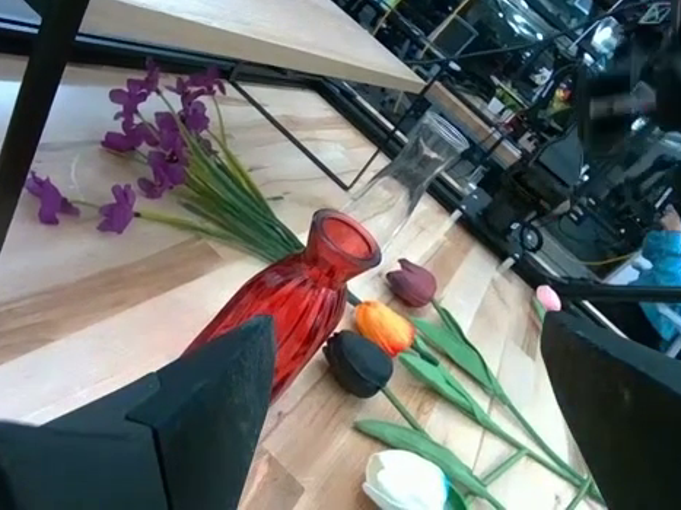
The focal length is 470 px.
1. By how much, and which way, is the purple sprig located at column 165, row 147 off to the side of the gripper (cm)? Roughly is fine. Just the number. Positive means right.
-15
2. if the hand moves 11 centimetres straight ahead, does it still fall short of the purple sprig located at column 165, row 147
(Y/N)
Y
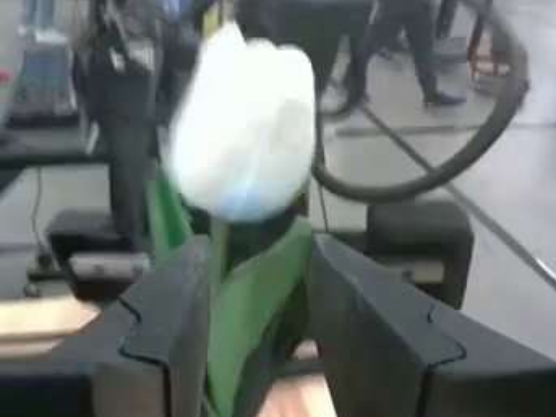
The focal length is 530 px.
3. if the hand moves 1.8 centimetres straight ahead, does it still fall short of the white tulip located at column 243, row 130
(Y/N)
Y
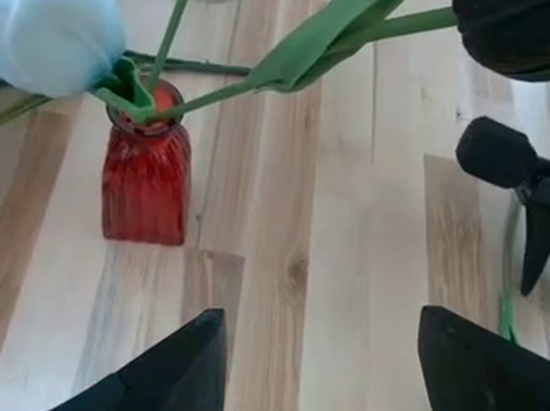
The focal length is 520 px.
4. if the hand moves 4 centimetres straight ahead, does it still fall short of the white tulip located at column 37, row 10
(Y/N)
N
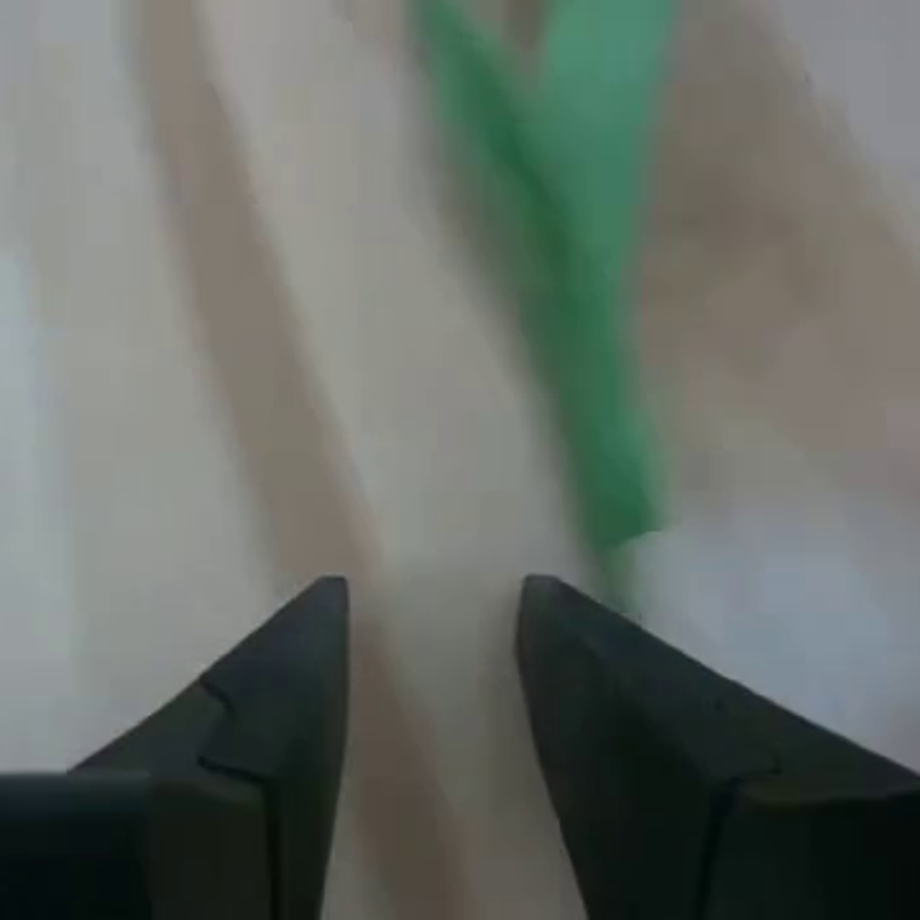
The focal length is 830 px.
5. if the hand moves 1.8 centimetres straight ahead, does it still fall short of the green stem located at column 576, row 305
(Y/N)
Y
